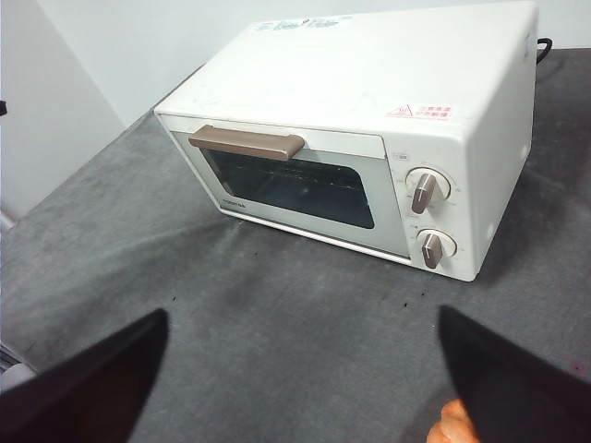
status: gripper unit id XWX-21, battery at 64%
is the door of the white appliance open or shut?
the door is shut.

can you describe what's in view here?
a white toaster oven with a brown handle and two knobs sits on a dark grey surface, with a pale wall behind it. part of a shiny orange object shows at the bottom edge, and two blurry dark gripper fingers poke in from the lower corners.

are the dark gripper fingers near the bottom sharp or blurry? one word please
blurry

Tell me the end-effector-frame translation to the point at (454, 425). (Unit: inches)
Right: 4.4 inches, down: 7.1 inches, forward: 5.1 inches

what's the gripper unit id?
it's XWX-21

